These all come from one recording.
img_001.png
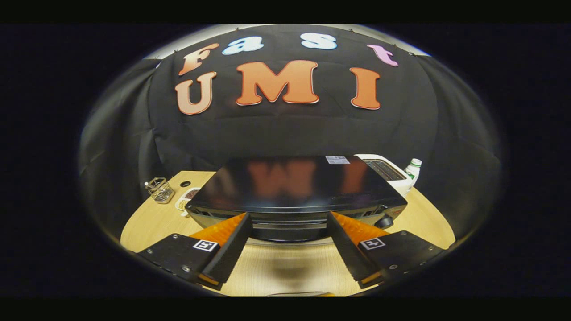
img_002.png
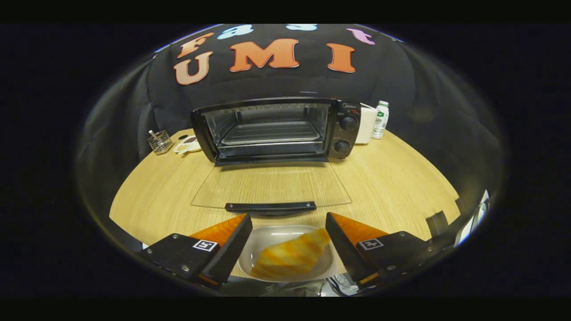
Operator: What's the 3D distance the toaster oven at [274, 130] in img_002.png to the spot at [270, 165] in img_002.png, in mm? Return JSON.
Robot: {"result_mm": 119}
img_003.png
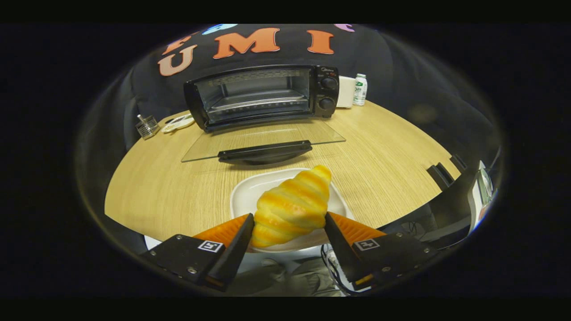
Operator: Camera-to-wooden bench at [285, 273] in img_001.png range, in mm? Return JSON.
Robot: {"result_mm": 235}
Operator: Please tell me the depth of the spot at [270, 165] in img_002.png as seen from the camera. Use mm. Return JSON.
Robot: {"result_mm": 380}
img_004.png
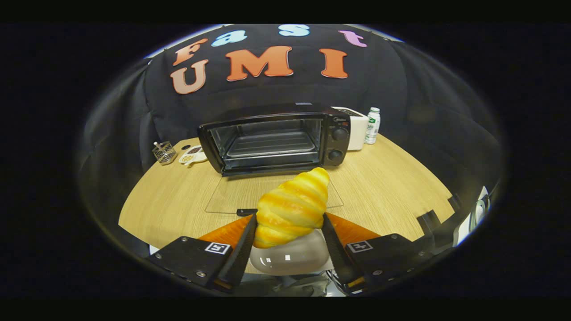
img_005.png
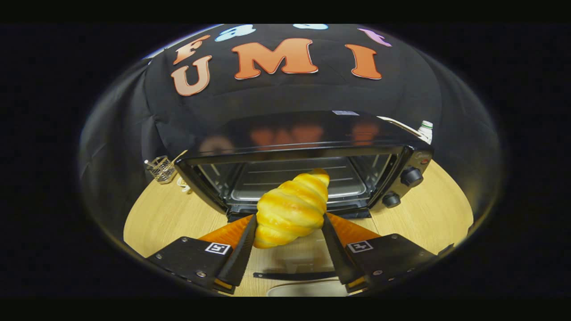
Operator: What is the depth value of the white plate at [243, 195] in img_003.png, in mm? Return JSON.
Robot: {"result_mm": 209}
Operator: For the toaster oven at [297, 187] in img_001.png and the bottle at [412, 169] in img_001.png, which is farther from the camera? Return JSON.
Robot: {"result": "bottle"}
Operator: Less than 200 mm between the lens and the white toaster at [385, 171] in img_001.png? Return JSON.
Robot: {"result": false}
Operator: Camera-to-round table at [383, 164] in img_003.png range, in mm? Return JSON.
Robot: {"result_mm": 240}
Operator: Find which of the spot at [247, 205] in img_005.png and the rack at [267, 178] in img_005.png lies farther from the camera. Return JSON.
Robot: {"result": "rack at [267, 178] in img_005.png"}
